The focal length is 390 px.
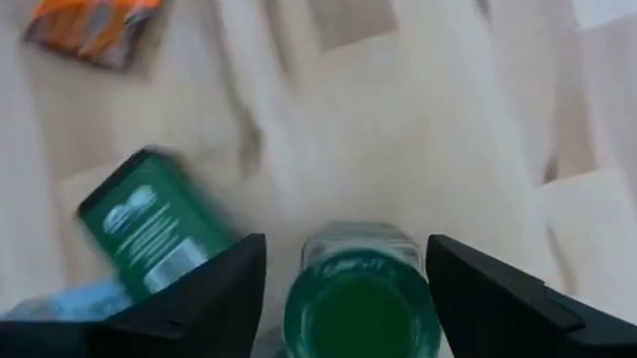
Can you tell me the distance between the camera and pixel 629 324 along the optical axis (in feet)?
0.20

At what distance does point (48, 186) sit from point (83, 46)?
0.09 metres

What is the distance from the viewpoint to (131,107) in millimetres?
234

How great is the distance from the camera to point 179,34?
0.23m

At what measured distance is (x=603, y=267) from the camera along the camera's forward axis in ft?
0.65

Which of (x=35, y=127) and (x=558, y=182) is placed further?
(x=35, y=127)

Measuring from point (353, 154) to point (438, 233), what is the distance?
0.06 metres

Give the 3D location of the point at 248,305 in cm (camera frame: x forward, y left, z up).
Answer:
(8.5, 1.6, -2.8)

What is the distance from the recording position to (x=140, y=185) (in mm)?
196

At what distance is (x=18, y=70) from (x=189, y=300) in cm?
26.3

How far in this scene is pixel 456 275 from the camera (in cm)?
9.1

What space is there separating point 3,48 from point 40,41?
0.04 meters

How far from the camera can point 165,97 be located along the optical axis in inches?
9.12

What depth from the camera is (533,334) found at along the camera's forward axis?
0.06m

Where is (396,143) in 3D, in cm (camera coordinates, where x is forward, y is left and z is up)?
(21.5, -4.2, 1.9)

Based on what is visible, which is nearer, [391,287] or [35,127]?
[391,287]

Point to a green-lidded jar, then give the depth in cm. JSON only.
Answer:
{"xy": [361, 321], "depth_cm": 10.1}

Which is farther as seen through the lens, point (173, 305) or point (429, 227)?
point (429, 227)
